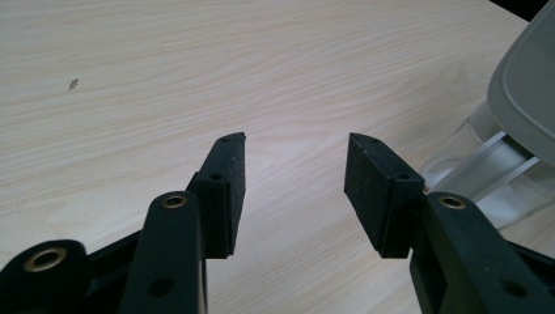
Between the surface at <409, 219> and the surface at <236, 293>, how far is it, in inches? approximately 4.9 inches
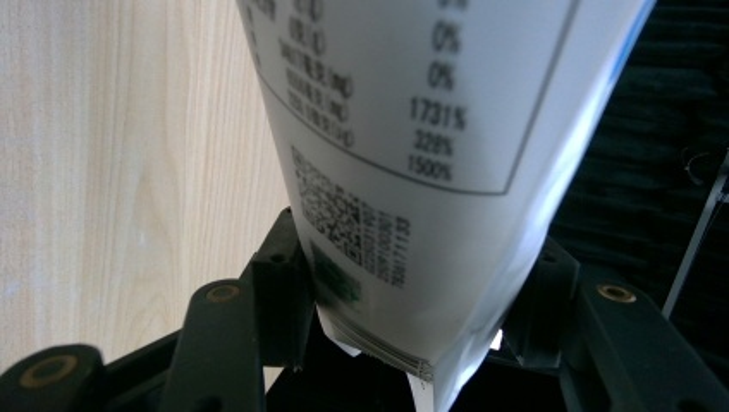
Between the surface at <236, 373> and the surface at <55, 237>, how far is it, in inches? approximately 5.7 inches
